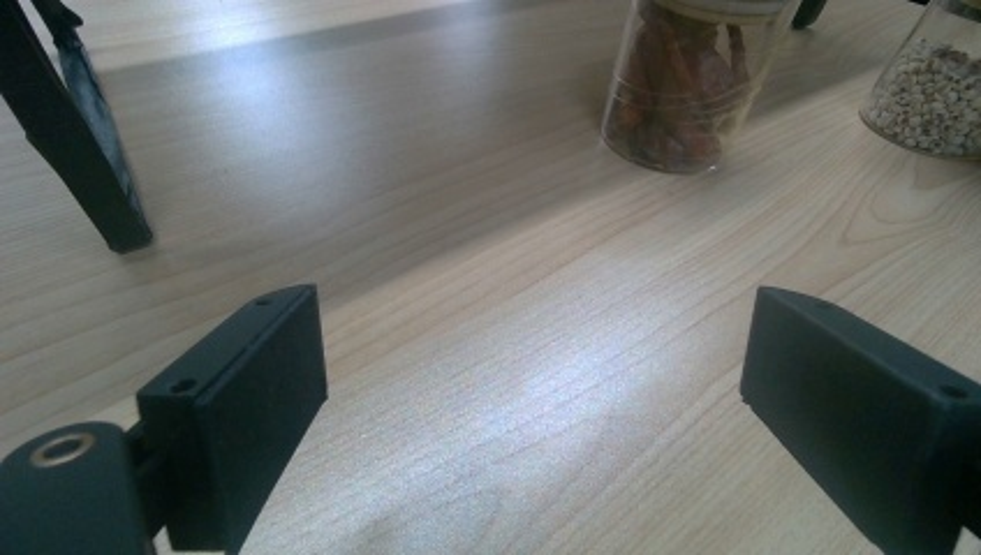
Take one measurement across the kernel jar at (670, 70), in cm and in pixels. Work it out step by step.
Actual size ≈ 6.0 cm
Endpoints: (618, 57), (755, 91)
Size in the image = √((755 − 618)² + (91 − 57)²) = 141 px
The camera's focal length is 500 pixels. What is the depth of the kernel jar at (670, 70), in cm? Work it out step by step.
Distance = focal length × actual size ÷ size in the image = 500 × 6.0 ÷ 141 = 21.3 cm
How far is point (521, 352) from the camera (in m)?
0.16
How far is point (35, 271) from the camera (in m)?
0.18
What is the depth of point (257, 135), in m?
0.24
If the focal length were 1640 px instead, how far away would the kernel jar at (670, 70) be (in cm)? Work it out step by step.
Distance = focal length × actual size ÷ size in the image = 1640 × 6.0 ÷ 141 = 69.8 cm
